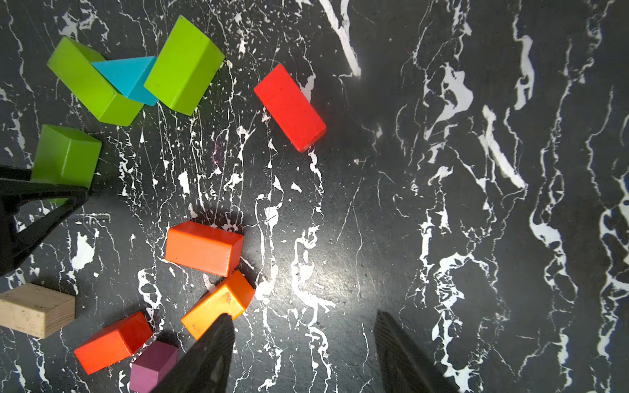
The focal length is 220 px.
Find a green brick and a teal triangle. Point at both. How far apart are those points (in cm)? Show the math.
Green brick: at (191, 59), depth: about 17.3 cm
Teal triangle: at (125, 72), depth: about 18.0 cm
Difference across the image: about 5.8 cm
Depth difference = 18.0 - 17.3 = 0.7 cm
Distance = sqrt(difference across the image^2 + depth difference^2) = sqrt(5.8^2 + 0.7^2) = 5.8 cm
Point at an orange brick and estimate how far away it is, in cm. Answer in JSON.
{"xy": [230, 299], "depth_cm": 19.8}
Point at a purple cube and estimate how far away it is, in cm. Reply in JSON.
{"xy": [151, 366], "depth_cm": 22.0}
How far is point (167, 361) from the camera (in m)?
0.230
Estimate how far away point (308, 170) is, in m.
0.206
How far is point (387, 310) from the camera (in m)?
0.217
